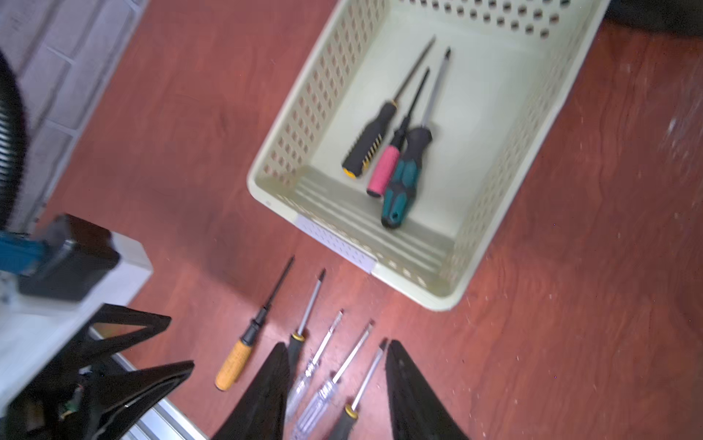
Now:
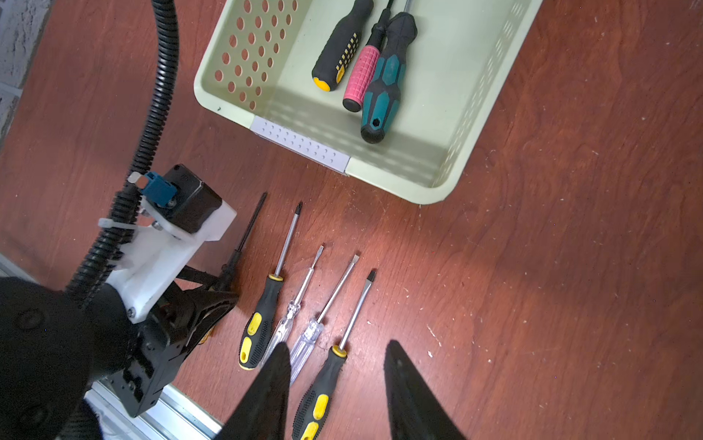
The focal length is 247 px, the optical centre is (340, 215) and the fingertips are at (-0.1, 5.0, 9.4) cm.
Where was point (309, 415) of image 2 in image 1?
out of view
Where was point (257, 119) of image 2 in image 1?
[300, 217]
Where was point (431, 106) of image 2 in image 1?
[442, 202]
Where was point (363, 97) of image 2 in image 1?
[384, 191]
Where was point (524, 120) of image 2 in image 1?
[520, 223]
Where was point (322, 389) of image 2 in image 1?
out of view
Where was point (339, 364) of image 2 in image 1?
[351, 424]
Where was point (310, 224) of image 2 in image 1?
[331, 291]
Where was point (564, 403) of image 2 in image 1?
out of view
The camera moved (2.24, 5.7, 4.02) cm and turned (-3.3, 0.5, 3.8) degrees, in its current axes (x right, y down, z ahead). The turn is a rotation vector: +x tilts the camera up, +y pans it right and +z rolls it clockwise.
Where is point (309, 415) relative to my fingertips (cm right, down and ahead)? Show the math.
Match in image 1: out of view, so can't triangulate
Depth ≈ 21.6 cm
Right of the camera ≈ -2.7 cm
Down from the camera ≈ 16.4 cm
Offset = (right, down, depth) − fingertips = (-2.7, 16.4, 21.6) − (-0.1, 5.0, 9.4) = (-2.6, 11.4, 12.2) cm
Between the fingers? no
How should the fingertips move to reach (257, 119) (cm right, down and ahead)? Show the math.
Match in image 1: (300, 217)
Lens distortion: small
Without the rotation = (300, 217) rotated by (3.3, -0.5, -3.8) degrees = (297, 205)
Shift in y = 205 − 119 = 86 px
Pixels from centre = 205 − 215 = -10 px
Depth = (focal length × move down − pixels from centre × move ahead) / shift = (247 × 5.7 − (-10) × 4.02) / 86 = (1407.9 − (-40.2)) / 86 = 1448.1 / 86 = 16.8 cm
Right of the camera ≈ -5.7 cm
Down from the camera ≈ -6.2 cm
Offset = (right, down, depth) − fingertips = (-5.7, -6.2, 16.8) − (-0.1, 5.0, 9.4) = (-5.6, -11.2, 7.4) cm
Between the fingers? no
